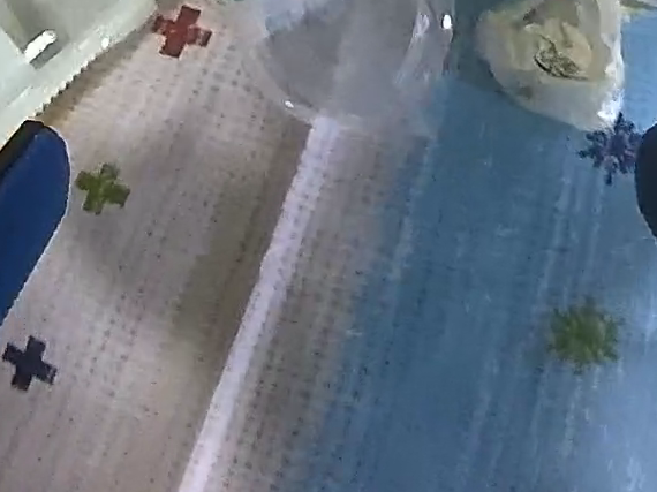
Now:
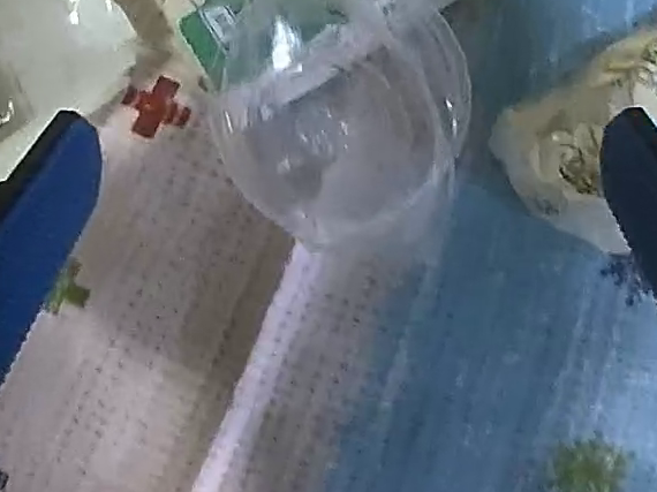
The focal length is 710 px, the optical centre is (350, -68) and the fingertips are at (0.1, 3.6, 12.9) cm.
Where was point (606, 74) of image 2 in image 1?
out of view
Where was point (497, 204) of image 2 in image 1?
[483, 94]
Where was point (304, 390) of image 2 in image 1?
[322, 265]
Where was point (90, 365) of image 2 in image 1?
[130, 257]
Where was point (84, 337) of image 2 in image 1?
[125, 232]
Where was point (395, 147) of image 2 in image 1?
[393, 51]
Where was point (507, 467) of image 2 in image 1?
[508, 331]
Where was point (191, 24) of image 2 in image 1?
out of view
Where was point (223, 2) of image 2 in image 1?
out of view
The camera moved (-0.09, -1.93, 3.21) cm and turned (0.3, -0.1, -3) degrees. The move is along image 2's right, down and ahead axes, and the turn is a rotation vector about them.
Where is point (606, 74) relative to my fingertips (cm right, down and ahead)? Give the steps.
Match in image 1: out of view, so can't triangulate
Estimated depth ≈ 17.2 cm
Right of the camera ≈ 6.6 cm
Down from the camera ≈ 3.7 cm
From the fingertips = (right, down, depth) − fingertips = (6.6, 3.7, 17.2) − (0.1, 3.6, 12.9) = (6.5, 0.1, 4.3) cm
Between the fingers? no
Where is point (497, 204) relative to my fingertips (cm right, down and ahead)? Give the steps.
Match in image 1: (483, 94)
Lens distortion: too large to triangulate
Estimated depth ≈ 17.6 cm
Right of the camera ≈ 3.9 cm
Down from the camera ≈ 7.2 cm
From the fingertips = (right, down, depth) − fingertips = (3.9, 7.2, 17.6) − (0.1, 3.6, 12.9) = (3.8, 3.6, 4.7) cm
Between the fingers? no
